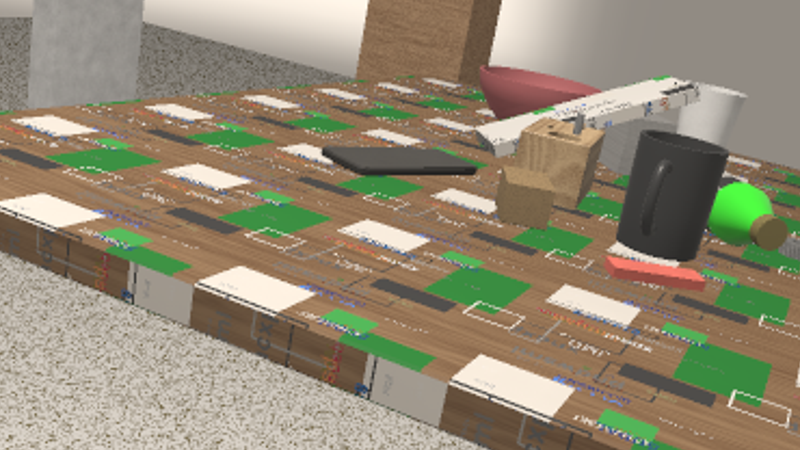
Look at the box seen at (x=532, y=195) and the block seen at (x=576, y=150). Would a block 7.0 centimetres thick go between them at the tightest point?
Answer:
No
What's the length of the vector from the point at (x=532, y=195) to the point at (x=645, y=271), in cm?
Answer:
12.6
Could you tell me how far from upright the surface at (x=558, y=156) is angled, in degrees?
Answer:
0
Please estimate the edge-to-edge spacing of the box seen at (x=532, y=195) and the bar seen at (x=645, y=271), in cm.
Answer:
8.0
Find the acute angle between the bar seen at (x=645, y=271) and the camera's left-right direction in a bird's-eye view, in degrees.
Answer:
3
